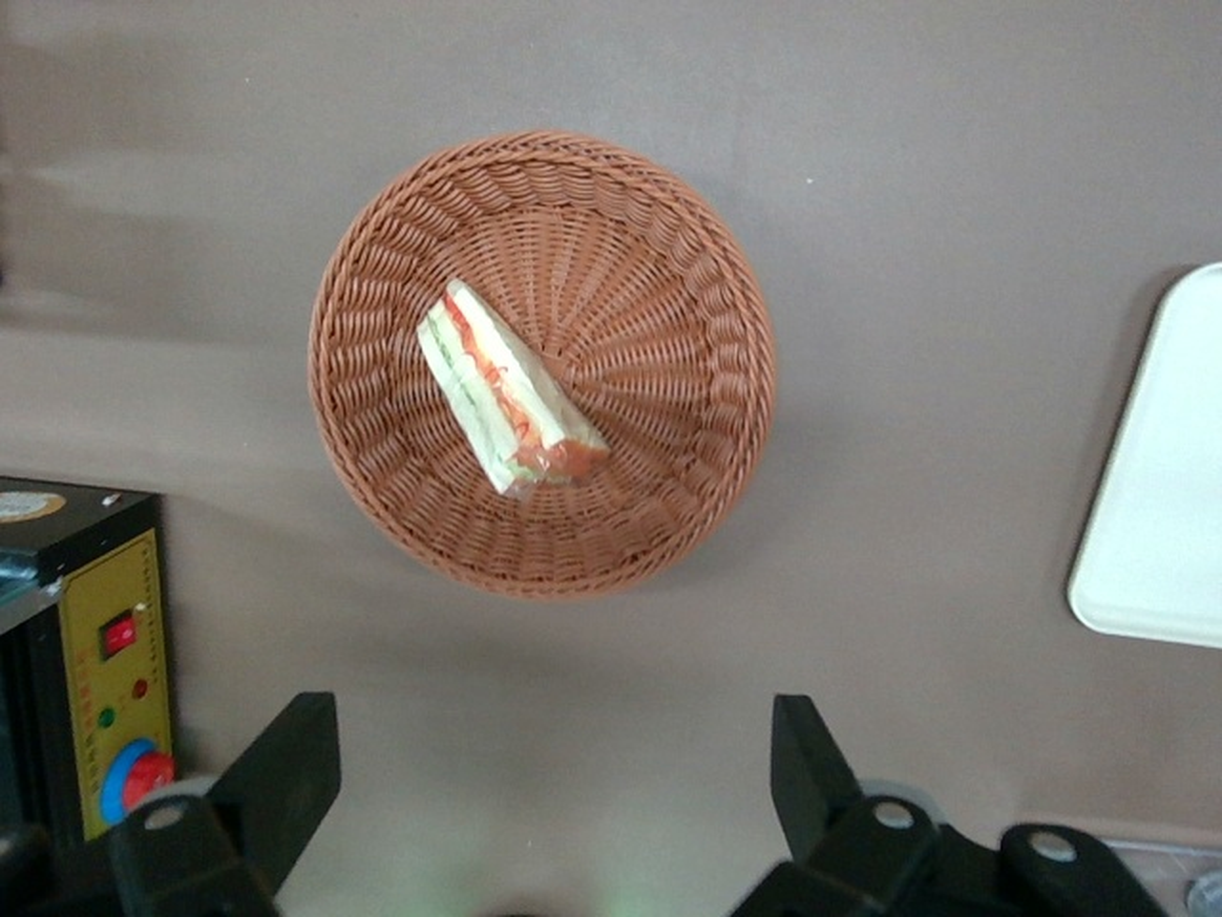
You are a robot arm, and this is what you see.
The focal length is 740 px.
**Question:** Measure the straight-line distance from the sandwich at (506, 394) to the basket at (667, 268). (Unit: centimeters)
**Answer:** Somewhere around 14.5 cm.

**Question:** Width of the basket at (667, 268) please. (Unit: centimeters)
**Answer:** 29.1 cm

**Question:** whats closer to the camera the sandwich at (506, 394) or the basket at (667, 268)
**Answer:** Should be the sandwich.

